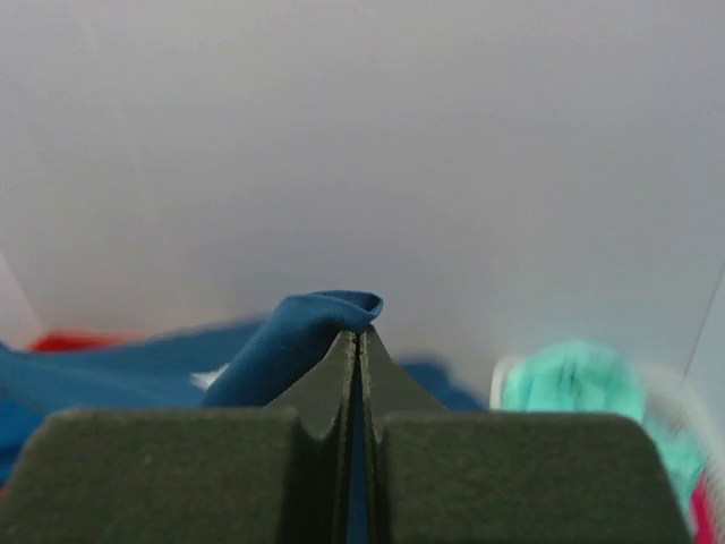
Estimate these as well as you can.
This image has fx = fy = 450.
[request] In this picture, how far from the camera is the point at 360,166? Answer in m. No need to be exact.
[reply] Approximately 0.60 meters.
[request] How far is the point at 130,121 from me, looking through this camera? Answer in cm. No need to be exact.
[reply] Approximately 65 centimeters.
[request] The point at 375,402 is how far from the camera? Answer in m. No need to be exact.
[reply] Approximately 0.08 meters.
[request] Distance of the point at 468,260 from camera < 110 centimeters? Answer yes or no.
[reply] Yes.
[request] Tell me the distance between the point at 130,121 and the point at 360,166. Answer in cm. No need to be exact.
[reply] Approximately 35 centimeters.
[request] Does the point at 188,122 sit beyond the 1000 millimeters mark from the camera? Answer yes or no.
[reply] No.
